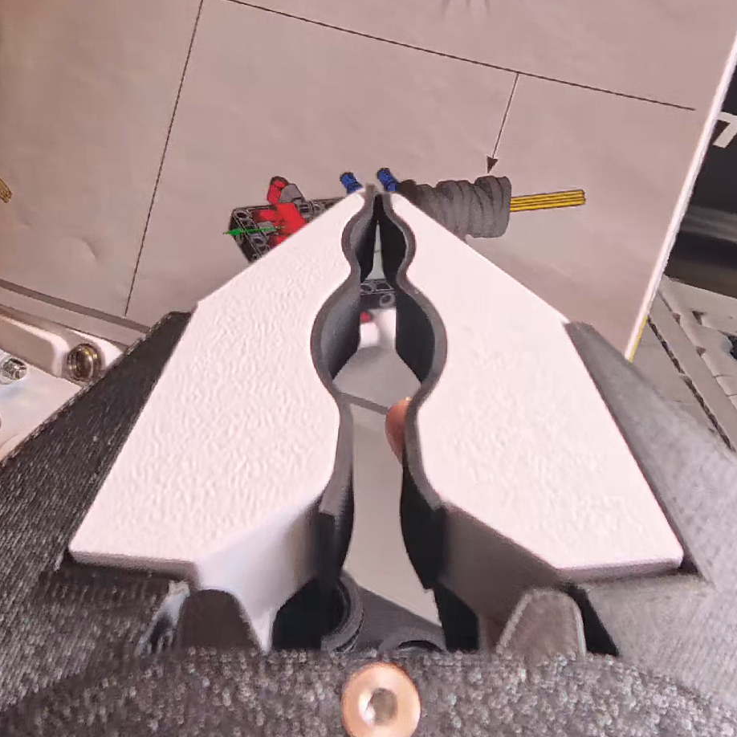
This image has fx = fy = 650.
viewer distance to the spot at pixel (390, 708) - 2.3 inches.
closer to viewer the spot at pixel (259, 5) vs the spot at pixel (588, 457) - The spot at pixel (588, 457).
straight-line distance the spot at pixel (0, 412) to the spot at pixel (238, 130) - 11.1 inches.
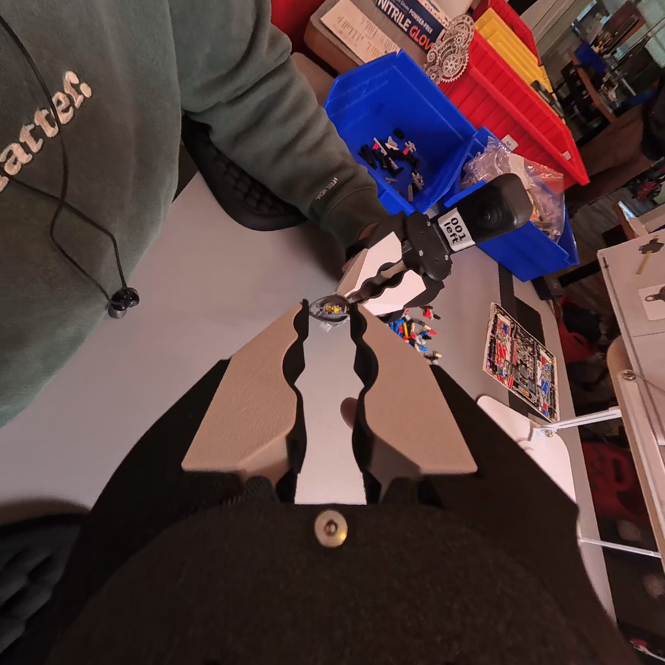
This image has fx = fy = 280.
viewer distance to the spot at pixel (35, 428) - 7.8 inches.
closer to viewer the spot at pixel (295, 120) vs the spot at pixel (621, 20) - The spot at pixel (295, 120).
straight-line distance the spot at pixel (621, 20) to the spot at pixel (445, 268) - 300.7 inches.
